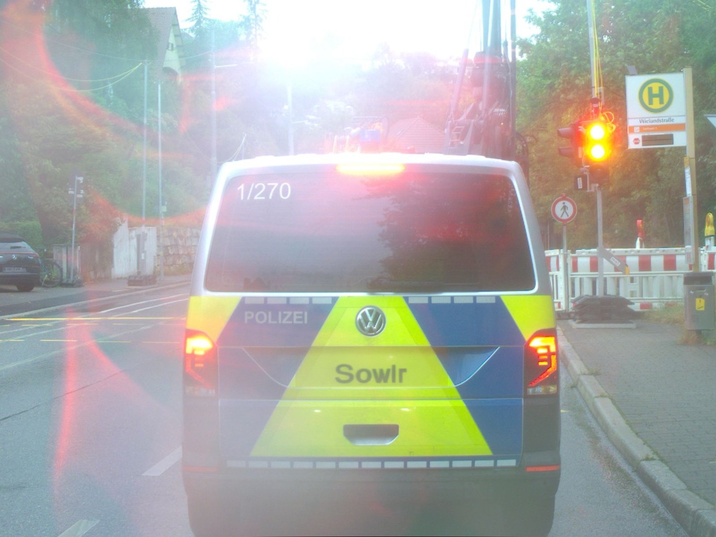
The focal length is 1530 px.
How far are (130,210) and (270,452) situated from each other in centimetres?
3890

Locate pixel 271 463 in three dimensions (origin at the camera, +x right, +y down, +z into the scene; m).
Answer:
(-0.39, 0.89, 7.03)

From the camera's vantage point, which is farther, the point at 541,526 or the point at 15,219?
the point at 15,219

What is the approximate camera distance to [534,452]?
6.97 m

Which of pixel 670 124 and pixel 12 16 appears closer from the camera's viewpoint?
pixel 670 124

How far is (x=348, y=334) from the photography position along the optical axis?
702 centimetres

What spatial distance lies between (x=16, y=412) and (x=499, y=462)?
23.9 ft

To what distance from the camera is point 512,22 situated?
57.9 metres

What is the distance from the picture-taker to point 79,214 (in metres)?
42.5

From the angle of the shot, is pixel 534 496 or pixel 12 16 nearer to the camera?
pixel 534 496

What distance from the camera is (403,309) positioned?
6969mm

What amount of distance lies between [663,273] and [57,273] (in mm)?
21088

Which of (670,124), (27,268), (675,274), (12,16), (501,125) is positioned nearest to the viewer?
(670,124)

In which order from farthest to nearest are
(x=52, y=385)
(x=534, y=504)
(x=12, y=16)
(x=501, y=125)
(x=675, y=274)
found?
(x=501, y=125)
(x=12, y=16)
(x=675, y=274)
(x=52, y=385)
(x=534, y=504)

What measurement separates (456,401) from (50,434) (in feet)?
18.7

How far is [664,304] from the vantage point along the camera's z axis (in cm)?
2384

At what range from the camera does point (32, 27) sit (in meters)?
48.6

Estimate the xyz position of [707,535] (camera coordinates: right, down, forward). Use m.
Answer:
(1.73, 1.32, 7.60)

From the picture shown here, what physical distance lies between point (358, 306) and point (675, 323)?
16.7m

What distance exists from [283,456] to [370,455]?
0.40 m

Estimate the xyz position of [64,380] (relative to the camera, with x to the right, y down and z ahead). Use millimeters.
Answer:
(-3055, 1159, 16019)

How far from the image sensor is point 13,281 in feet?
121

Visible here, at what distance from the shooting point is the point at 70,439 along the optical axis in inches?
458
